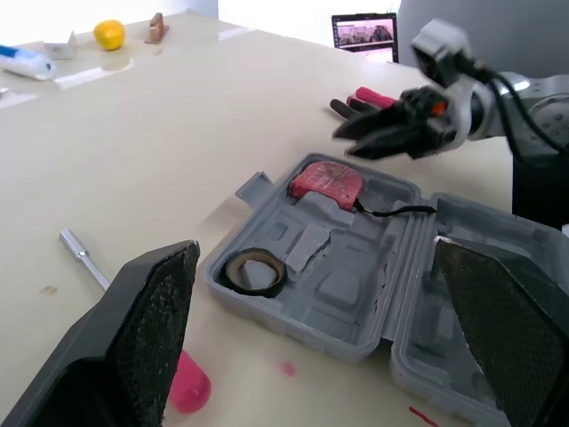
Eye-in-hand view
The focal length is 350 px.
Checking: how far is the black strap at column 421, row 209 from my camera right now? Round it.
29 centimeters
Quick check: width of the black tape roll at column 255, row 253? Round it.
4 centimeters
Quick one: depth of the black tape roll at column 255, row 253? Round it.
25 centimeters
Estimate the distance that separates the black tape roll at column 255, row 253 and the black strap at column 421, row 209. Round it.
14 centimeters
